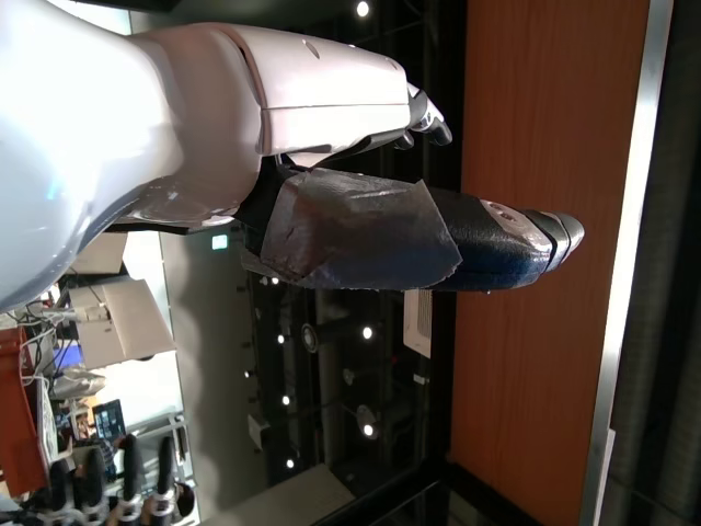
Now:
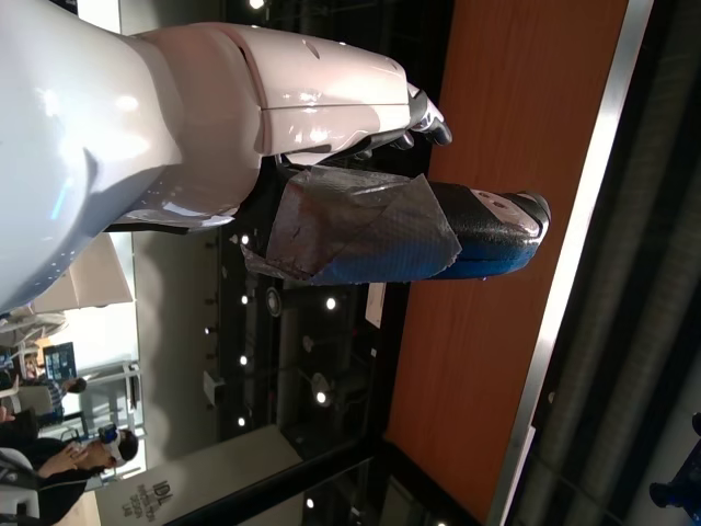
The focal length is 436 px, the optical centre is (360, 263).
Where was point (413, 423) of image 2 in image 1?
[478, 440]
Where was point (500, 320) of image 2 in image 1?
[559, 318]
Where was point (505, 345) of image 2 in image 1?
[569, 344]
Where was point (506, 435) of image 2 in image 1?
[584, 441]
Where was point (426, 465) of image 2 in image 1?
[498, 483]
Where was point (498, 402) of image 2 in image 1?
[570, 406]
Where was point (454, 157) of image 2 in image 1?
[487, 159]
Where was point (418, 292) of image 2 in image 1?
[467, 301]
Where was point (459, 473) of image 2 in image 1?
[536, 489]
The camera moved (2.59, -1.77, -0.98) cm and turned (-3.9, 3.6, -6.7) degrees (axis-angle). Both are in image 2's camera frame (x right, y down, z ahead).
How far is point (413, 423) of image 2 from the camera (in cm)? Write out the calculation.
In image 1: (478, 440)
Lens distortion: small
With the camera's turn undone = (478, 440) rotated by (3.9, -3.6, 6.7) degrees = (428, 415)
Disparity in x = 428 - 413 = 15 px
Pixels from centre = 428 - 360 = 68 px
Depth = (focal length · move right - pixels from centre · move ahead) / disparity = (436 · 2.59 - 68 · (-0.98)) / 15 = (1129.24 - (-66.64)) / 15 = 1195.88 / 15 = 79.7 cm
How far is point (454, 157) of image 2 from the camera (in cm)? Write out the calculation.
In image 1: (487, 159)
Lens distortion: small
With the camera's turn undone = (487, 159) rotated by (3.9, -3.6, 6.7) degrees = (473, 143)
Disparity in x = 473 - 454 = 19 px
Pixels from centre = 473 - 360 = 113 px
Depth = (focal length · move right - pixels from centre · move ahead) / disparity = (436 · 2.59 - 113 · (-0.98)) / 19 = (1129.24 - (-110.74)) / 19 = 1239.98 / 19 = 65.3 cm
